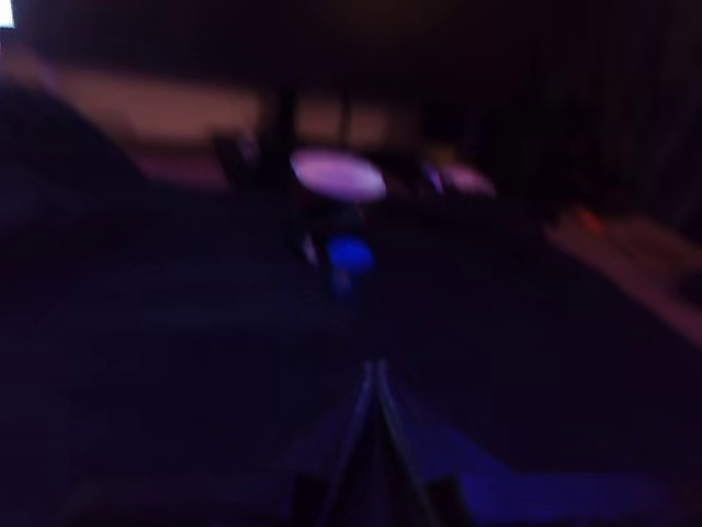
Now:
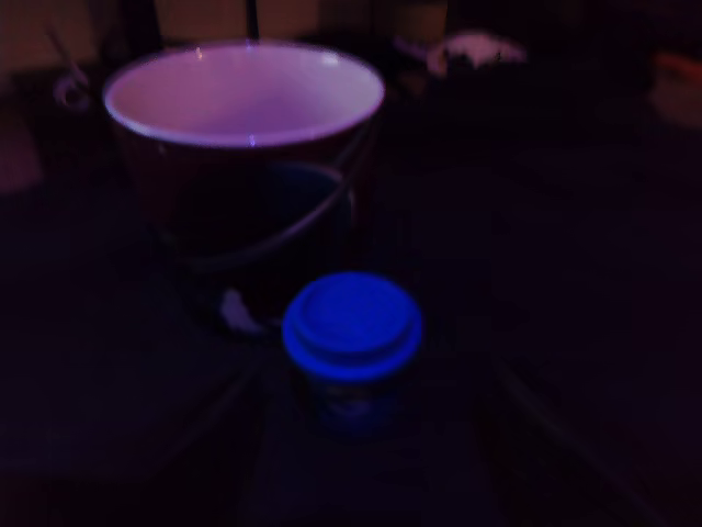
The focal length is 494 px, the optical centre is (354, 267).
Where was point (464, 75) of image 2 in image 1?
[452, 192]
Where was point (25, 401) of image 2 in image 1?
[233, 258]
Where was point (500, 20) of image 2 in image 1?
[491, 166]
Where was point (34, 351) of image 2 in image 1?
[234, 246]
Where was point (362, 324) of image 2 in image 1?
[354, 255]
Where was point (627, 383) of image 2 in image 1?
[445, 314]
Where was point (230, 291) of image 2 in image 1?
[312, 242]
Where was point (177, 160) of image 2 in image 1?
[312, 192]
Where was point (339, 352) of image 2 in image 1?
[345, 259]
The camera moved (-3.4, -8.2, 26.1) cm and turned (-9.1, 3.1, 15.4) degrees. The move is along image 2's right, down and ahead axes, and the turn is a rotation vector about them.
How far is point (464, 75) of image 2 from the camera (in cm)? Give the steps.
Match in image 1: (452, 192)
Lens distortion: small
With the camera's turn undone = (452, 192) rotated by (9.1, -3.1, -15.4) degrees = (393, 90)
Shift in x = 393 - 464 = -71 px
Pixels from centre = 393 - 354 = 39 px
Depth = (focal length * move right - pixels from centre * move ahead) / shift = (494 * (-3.4) - 39 * 26.1) / (-71) = (-1679.6 - 1017.9) / (-71) = -2697.5 / (-71) = 38.0 cm
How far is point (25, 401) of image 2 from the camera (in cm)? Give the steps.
Match in image 1: (233, 258)
Lens distortion: small
With the camera's turn undone = (233, 258) rotated by (9.1, -3.1, -15.4) degrees = (194, 216)
Shift in y = 216 - 401 = -185 px
Pixels from centre = 216 - 267 = -51 px
Depth = (focal length * move down - pixels from centre * move ahead) / shift = (494 * (-8.2) - (-51) * 26.1) / (-185) = (-4050.8 - (-1331.1)) / (-185) = -2719.7 / (-185) = 14.7 cm
